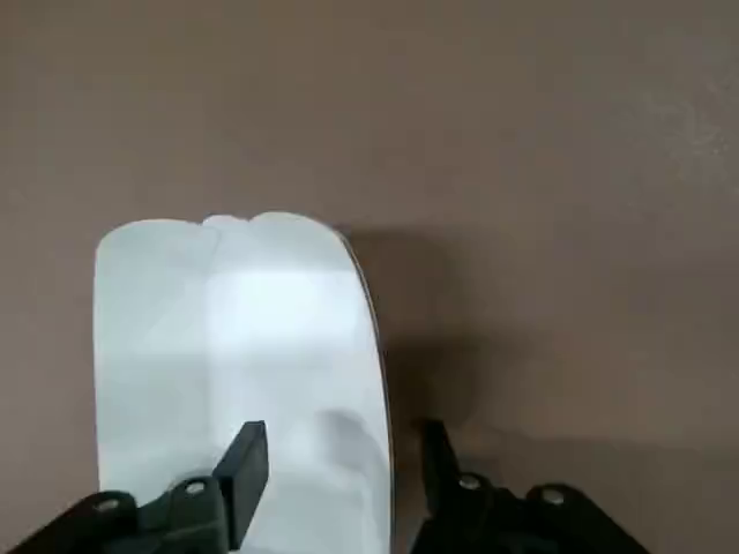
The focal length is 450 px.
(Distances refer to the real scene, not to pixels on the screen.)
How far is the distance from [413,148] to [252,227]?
0.207 ft

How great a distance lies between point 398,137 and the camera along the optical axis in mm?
160

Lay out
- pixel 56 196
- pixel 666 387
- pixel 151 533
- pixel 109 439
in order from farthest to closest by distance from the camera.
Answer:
pixel 56 196
pixel 109 439
pixel 666 387
pixel 151 533

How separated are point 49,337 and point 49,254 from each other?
0.042 m

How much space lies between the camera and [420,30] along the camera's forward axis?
15.6cm

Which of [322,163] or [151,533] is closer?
[151,533]

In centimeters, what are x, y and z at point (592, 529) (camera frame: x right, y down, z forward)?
(4.4, 4.9, 8.7)

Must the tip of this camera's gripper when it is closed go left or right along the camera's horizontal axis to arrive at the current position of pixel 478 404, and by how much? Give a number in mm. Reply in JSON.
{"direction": "right", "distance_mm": 46}

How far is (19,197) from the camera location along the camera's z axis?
23.0cm

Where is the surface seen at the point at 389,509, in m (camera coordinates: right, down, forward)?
(0.007, 0.081, 0.157)

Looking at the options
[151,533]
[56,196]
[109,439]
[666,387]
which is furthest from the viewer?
[56,196]

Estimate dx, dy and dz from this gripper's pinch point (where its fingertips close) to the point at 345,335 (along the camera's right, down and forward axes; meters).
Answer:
(0.000, -0.035, 0.002)

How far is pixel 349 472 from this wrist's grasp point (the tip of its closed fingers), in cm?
1.7

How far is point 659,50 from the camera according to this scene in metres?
0.132

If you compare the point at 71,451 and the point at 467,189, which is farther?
the point at 71,451

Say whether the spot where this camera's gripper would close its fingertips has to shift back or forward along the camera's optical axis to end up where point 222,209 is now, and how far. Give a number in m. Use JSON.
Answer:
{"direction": "forward", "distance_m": 0.031}

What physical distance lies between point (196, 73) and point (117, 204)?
0.233 feet

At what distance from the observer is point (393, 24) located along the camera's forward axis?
0.160 metres

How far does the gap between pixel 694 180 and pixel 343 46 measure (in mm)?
126

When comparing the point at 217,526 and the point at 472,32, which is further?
the point at 472,32

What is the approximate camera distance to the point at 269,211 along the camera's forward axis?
179mm

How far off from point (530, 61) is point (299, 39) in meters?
0.087

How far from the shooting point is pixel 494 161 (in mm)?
150

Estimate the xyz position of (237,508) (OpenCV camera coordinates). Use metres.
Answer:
(-0.034, 0.059, 0.114)

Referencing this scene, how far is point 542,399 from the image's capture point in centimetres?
14.7

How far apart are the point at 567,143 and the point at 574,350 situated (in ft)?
0.217

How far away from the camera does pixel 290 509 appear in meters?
0.169
